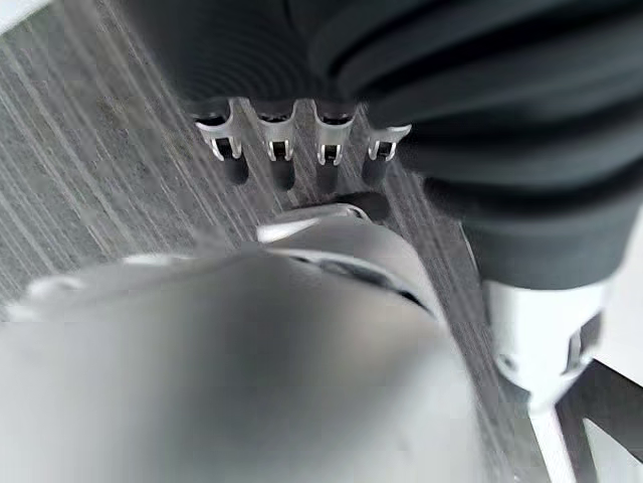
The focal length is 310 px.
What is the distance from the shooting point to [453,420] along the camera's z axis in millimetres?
96

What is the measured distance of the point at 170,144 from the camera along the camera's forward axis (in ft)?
1.795

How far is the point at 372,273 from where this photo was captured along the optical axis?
0.367 feet

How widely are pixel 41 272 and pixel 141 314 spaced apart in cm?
74.0

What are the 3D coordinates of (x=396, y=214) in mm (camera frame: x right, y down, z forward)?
(129, -86, 596)

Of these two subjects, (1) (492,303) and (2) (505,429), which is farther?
(2) (505,429)

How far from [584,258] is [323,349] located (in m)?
0.057

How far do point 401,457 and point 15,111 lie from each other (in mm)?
778

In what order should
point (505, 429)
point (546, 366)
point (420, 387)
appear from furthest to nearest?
1. point (505, 429)
2. point (546, 366)
3. point (420, 387)

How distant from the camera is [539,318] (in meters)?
0.091

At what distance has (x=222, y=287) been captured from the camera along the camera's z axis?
0.086 m

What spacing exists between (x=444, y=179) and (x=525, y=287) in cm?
4.1

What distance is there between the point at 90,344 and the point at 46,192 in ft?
2.272

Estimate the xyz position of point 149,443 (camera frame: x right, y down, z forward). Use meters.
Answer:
(-0.031, 0.031, 0.053)

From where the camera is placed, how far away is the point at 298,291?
0.089 meters

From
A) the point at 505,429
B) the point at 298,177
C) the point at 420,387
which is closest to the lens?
the point at 420,387

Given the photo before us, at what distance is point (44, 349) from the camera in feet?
0.224

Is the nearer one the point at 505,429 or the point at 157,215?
the point at 157,215

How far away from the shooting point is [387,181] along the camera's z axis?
0.580 meters

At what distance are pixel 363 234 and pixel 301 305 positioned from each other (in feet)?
0.255

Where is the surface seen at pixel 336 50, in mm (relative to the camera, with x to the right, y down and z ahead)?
(1, -35, 53)

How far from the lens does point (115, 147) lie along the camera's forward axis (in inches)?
21.53

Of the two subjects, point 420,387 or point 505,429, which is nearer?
point 420,387
